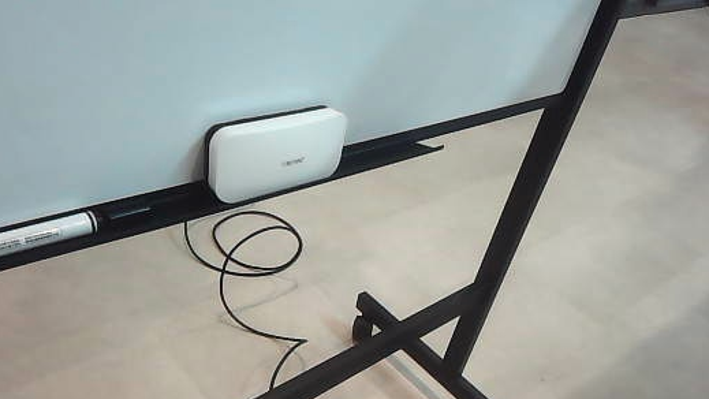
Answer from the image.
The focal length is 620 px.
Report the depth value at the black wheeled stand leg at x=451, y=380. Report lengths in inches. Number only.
47.0
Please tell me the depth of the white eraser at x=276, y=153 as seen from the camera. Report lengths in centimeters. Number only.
49.7
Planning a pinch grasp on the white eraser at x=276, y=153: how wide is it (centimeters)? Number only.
6.2
